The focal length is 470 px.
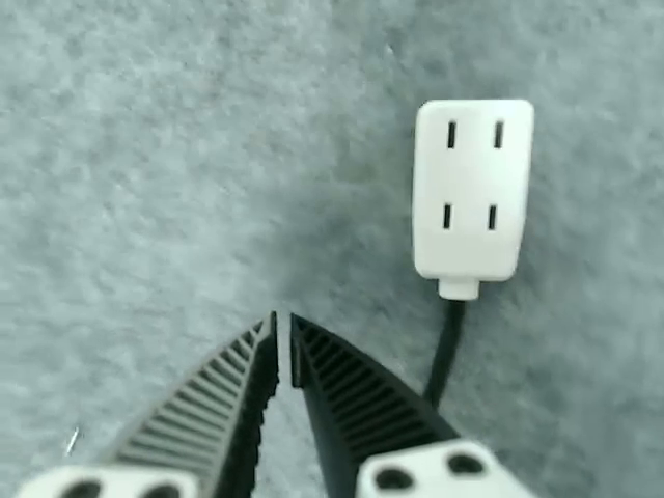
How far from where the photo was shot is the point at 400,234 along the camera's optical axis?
0.487ft

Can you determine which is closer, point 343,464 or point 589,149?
point 343,464

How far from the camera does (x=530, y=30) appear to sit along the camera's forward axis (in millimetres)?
146

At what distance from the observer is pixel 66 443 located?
6.17 inches

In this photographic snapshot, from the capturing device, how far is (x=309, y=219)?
0.151 m

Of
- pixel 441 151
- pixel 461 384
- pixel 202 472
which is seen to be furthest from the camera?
pixel 461 384

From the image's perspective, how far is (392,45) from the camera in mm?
149

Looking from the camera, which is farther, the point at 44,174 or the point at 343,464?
the point at 44,174

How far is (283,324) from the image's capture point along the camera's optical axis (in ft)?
0.497

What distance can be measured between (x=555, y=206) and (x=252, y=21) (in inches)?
4.44

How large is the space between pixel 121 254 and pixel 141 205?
0.017 meters

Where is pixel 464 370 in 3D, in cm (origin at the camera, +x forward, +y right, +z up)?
(14.7, 4.2, -3.8)

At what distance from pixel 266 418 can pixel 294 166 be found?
0.082m

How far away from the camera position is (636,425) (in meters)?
0.143

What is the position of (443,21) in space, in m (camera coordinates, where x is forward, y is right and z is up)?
(0.148, 0.036, 0.072)

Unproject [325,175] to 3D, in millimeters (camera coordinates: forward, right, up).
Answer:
(150, -1, 24)

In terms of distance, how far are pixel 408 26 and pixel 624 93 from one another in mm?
69

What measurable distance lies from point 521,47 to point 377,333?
100mm

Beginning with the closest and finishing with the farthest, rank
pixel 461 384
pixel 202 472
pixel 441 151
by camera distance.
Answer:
pixel 202 472 → pixel 441 151 → pixel 461 384

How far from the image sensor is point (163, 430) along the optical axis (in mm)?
85

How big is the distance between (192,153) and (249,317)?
57 millimetres

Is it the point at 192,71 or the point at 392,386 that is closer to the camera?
the point at 392,386

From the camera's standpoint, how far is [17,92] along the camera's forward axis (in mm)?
158
